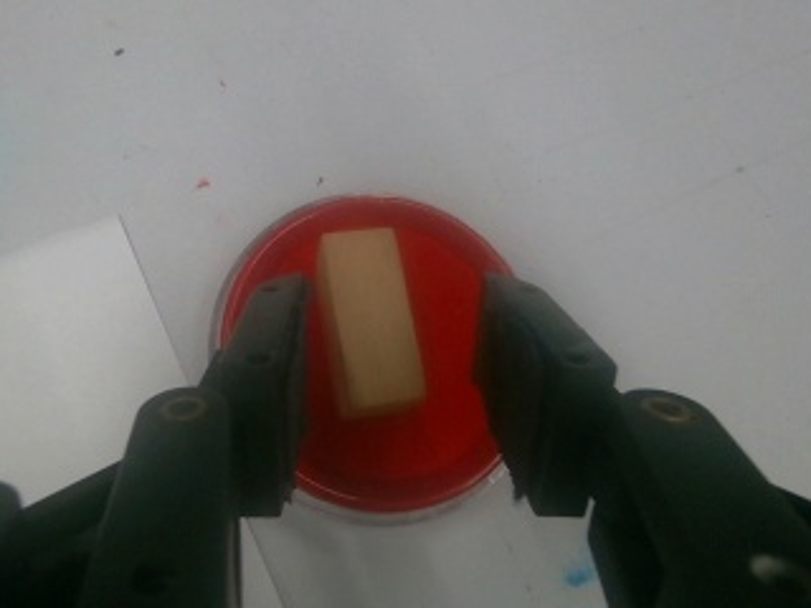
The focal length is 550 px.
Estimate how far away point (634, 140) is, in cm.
17.7
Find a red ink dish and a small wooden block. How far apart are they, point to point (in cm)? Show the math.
Red ink dish: at (396, 462), depth ≈ 12.2 cm
Small wooden block: at (378, 368), depth ≈ 10.6 cm
Gap in the image plane ≈ 2.3 cm
Depth gap = 12.2 - 10.6 = 1.6 cm
Straight-line distance = √(gap in the image plane² + depth gap²) = √(2.3² + 1.6²) = 2.8 cm
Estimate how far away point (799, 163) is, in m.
0.184
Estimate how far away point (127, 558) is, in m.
0.049
